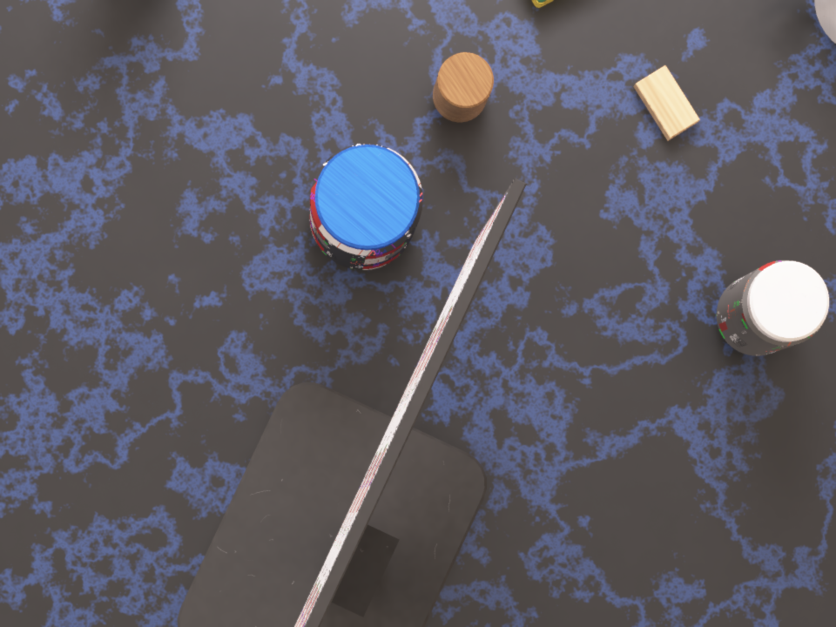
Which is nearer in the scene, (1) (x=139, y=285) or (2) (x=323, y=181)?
(2) (x=323, y=181)

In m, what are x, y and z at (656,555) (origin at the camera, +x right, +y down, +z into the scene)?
(0.179, 0.181, 2.033)

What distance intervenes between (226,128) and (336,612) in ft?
1.22

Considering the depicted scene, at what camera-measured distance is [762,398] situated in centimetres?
204.5

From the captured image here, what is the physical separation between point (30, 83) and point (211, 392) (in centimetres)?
27.0

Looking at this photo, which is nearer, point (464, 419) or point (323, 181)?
point (323, 181)

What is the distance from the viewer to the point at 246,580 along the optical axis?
2008mm

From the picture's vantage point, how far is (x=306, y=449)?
2.02 metres

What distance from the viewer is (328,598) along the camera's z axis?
62.73 inches

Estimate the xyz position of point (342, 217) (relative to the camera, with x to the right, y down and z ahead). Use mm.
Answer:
(-53, -68, 1903)

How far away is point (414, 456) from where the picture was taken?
2.02 metres

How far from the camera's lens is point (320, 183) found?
190.4 cm

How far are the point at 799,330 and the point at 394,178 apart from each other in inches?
11.98

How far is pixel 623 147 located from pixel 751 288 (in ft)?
0.65

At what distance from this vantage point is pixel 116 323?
2.03 meters

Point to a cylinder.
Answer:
(462, 87)

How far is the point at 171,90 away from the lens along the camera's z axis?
2.04 metres
